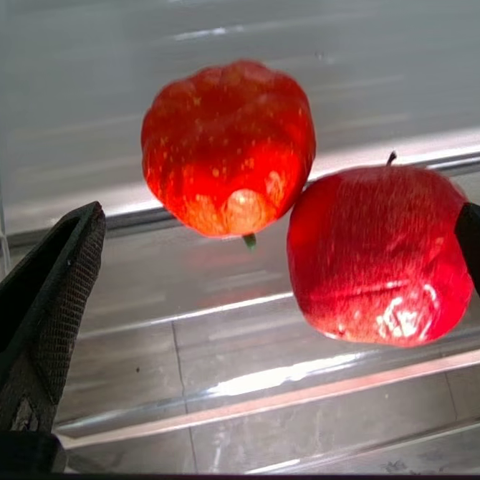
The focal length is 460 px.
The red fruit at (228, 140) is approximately 7 centimeters in width.
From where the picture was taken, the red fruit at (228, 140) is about 18 centimeters away.
